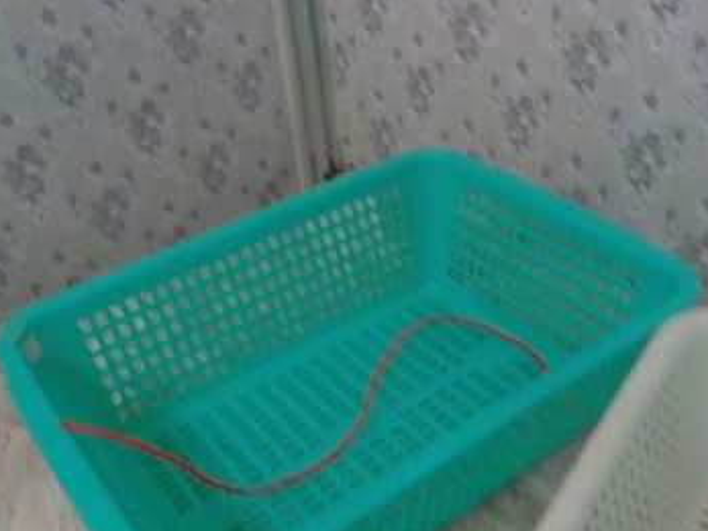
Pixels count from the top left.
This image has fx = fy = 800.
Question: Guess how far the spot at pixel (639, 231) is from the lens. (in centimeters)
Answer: The camera is 63 cm from the spot at pixel (639, 231).

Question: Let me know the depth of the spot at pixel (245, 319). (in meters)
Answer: About 0.57 m from the camera.

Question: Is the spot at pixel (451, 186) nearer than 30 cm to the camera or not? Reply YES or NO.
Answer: NO

